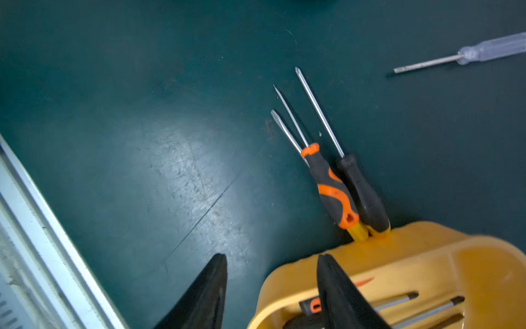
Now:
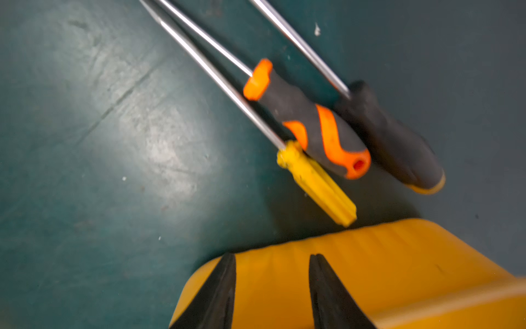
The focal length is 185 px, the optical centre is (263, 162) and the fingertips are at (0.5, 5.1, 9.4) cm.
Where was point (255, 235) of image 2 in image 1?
[302, 250]
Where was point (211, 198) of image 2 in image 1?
[274, 230]
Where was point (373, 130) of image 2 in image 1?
[355, 185]
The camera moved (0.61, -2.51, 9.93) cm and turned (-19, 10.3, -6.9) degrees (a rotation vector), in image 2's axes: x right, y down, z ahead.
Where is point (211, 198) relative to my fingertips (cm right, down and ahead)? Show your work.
Match in image 1: (274, 230)
Lens distortion: small, but non-square pixels can throw off triangulation
Depth: about 13.3 cm
Right of the camera: about -3.8 cm
Down from the camera: about 2.4 cm
From the fingertips = (right, down, depth) - fingertips = (-3.8, 2.4, 13.3) - (0.5, 5.1, 9.4) = (-4.3, -2.7, 3.9) cm
Between the fingers? no
